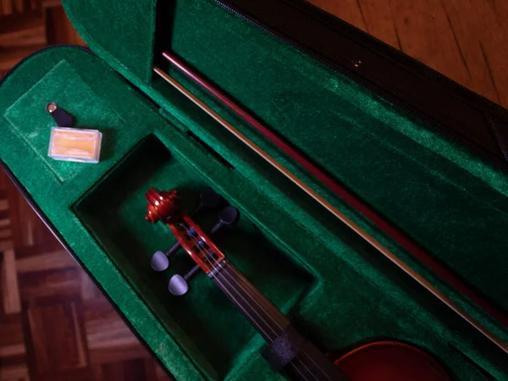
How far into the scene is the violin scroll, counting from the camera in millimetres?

603 mm.

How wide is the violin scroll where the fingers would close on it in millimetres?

42 mm.

